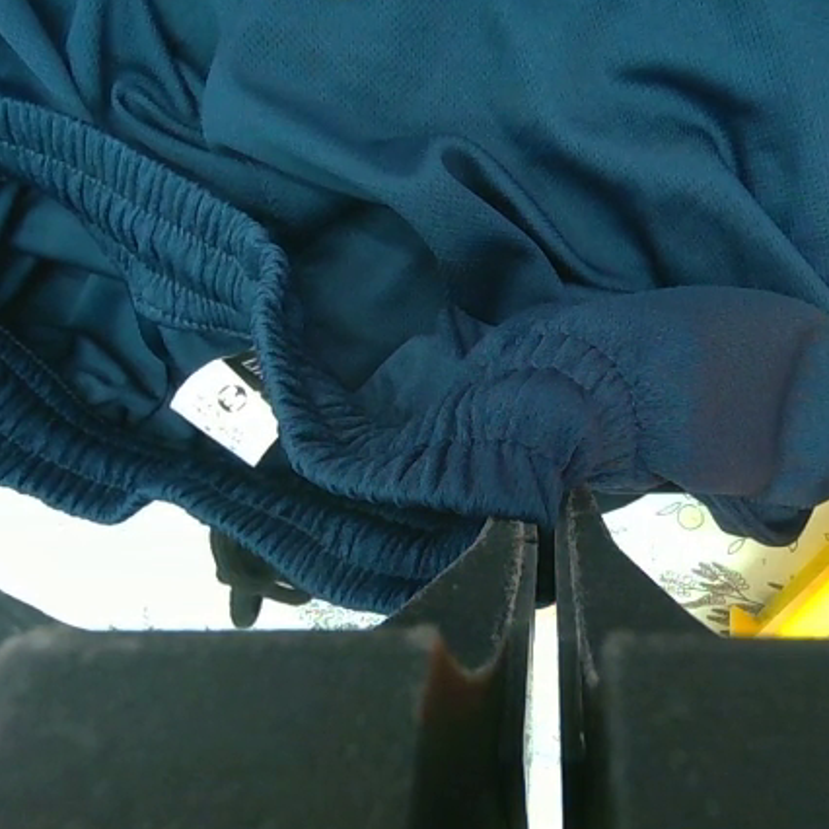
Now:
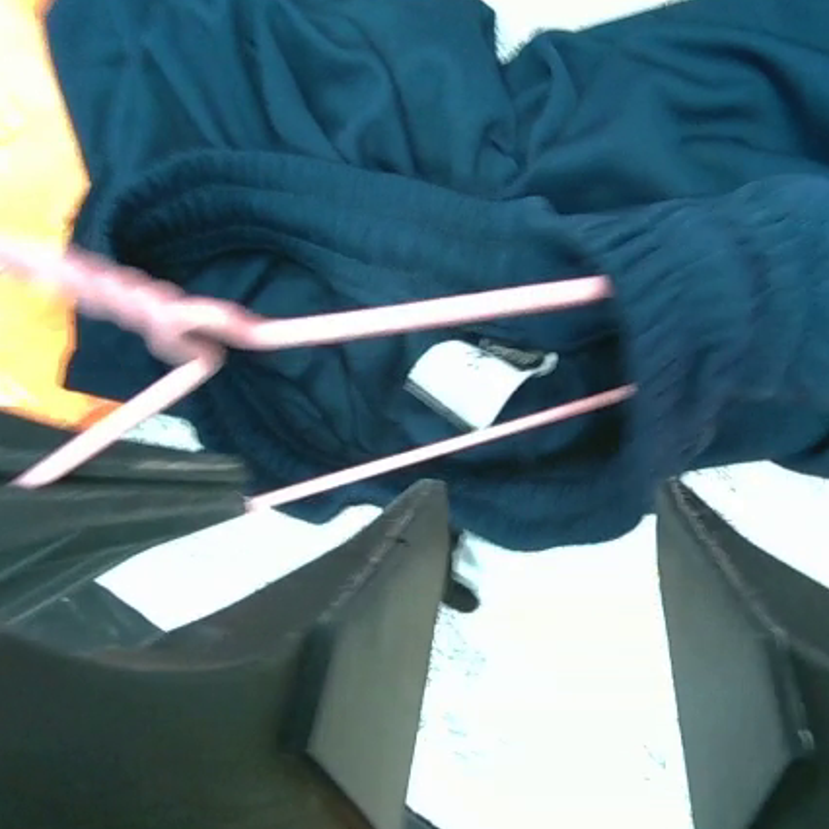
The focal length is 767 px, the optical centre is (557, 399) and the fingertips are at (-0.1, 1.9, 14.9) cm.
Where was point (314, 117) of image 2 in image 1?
[31, 5]
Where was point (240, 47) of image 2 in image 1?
out of view
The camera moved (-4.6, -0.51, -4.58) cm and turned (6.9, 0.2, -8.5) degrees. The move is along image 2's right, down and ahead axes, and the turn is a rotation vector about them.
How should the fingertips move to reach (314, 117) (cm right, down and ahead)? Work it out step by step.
In image 1: (31, 5)
Lens distortion: small
With the camera's turn undone = (31, 5) rotated by (-6.9, -0.2, 8.5) degrees = (111, 47)
Shift in x = 111 - 314 = -203 px
Pixels from centre = 111 - 557 = -446 px
Depth = (focal length * move right - pixels from centre * move ahead) / shift = (767 * (-4.6) - (-446) * (-4.58)) / (-203) = (-3528.2 - 2042.68) / (-203) = -5570.88 / (-203) = 27.4 cm
Right of the camera ~ -8.8 cm
Down from the camera ~ -10.2 cm
From the fingertips = (right, down, depth) - fingertips = (-8.8, -10.2, 27.4) - (-0.1, 1.9, 14.9) = (-8.7, -12.1, 12.5) cm
If I closed now, would that point be between the fingertips? no
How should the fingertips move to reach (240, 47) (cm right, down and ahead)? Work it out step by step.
In image 1: out of view, so can't triangulate
Depth by eye ~ 27.0 cm
Right of the camera ~ -11.3 cm
Down from the camera ~ -12.5 cm
From the fingertips = (right, down, depth) - fingertips = (-11.3, -12.5, 27.0) - (-0.1, 1.9, 14.9) = (-11.2, -14.4, 12.1) cm
If I closed now, would that point be between the fingertips? no
